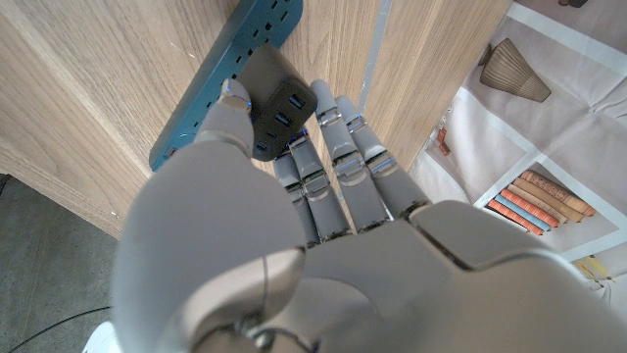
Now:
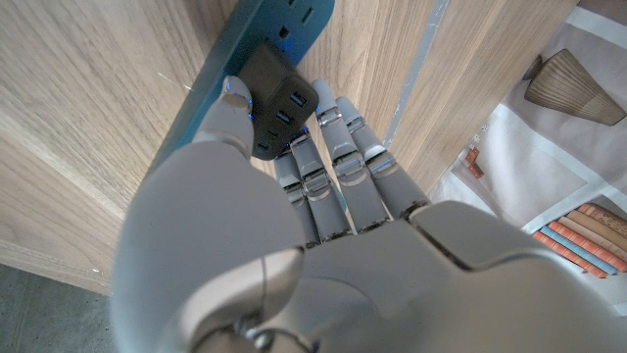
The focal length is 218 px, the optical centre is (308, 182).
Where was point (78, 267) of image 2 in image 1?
[100, 207]
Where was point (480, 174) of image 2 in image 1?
[448, 151]
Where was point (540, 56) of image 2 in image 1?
[490, 44]
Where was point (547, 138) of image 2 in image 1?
[497, 116]
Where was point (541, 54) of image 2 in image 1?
[490, 43]
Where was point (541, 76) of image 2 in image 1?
[491, 62]
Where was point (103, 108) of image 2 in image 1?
[130, 67]
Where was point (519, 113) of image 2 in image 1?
[476, 94]
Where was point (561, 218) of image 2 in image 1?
[509, 185]
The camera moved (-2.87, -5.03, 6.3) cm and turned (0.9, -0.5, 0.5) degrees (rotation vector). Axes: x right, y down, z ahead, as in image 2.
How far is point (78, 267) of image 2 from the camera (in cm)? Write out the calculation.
Same point in image 1: (100, 207)
Lens distortion: small, but non-square pixels can throw off triangulation
Depth: about 25.9 cm
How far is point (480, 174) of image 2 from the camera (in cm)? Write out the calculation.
Same point in image 1: (448, 151)
Lens distortion: small
With the camera's turn undone = (448, 151) rotated by (-0.9, 0.5, -0.5) degrees = (450, 153)
Shift in x = 450 - 480 = -30 px
Pixels from centre = 450 - 308 = 142 px
Depth = (focal length * move right - pixels from centre * move ahead) / shift = (218 * (-2.87) - 142 * 6.3) / (-30) = (-625.66 - 894.6) / (-30) = -1520.26 / (-30) = 50.7 cm
